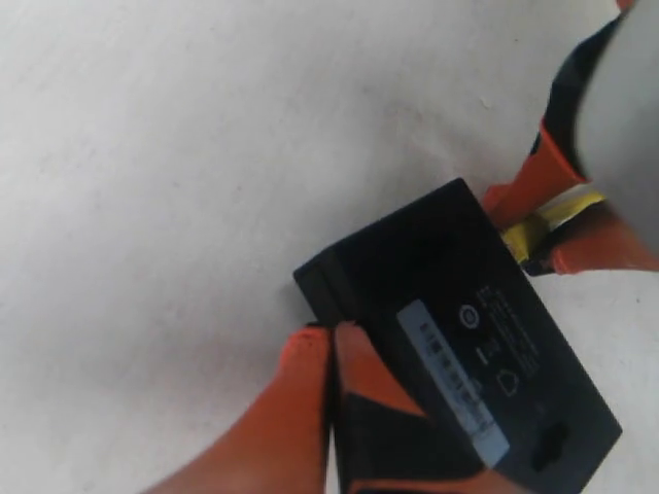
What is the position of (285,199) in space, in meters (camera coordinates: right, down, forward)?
(-0.013, -0.008, 0.152)

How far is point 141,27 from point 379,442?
139 mm

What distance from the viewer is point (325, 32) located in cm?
17.3

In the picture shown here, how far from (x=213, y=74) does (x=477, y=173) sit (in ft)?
0.305

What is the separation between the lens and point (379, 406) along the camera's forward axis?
8.1 cm

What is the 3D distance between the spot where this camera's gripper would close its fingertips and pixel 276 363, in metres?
0.025

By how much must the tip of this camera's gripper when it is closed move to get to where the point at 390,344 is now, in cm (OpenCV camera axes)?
(1.3, -0.3, 0.0)

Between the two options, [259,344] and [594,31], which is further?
[594,31]

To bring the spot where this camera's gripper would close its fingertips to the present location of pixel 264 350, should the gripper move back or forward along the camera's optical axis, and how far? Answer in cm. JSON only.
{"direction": "forward", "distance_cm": 1.9}

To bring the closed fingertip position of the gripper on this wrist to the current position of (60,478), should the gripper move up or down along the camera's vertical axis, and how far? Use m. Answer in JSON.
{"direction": "down", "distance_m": 0.027}

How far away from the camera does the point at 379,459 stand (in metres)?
0.066

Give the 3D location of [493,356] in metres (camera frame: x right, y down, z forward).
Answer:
(0.043, 0.034, 0.131)

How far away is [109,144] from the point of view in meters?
0.142

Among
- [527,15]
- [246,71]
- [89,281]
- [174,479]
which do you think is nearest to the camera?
[174,479]

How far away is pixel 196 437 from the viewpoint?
12.8 cm

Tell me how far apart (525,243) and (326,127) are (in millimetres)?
74

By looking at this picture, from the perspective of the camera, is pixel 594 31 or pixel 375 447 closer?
pixel 375 447

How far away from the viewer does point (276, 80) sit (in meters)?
0.163

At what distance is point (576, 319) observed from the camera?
0.171m

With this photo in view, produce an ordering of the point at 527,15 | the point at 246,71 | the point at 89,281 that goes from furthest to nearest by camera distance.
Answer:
the point at 527,15 > the point at 246,71 > the point at 89,281

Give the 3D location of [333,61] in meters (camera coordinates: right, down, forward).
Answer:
(0.002, -0.055, 0.171)

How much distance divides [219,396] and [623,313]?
0.455ft

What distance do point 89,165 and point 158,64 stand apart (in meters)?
0.038

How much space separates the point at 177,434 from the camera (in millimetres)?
127

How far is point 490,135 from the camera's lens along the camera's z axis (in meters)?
0.181

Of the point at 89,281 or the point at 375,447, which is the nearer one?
the point at 375,447
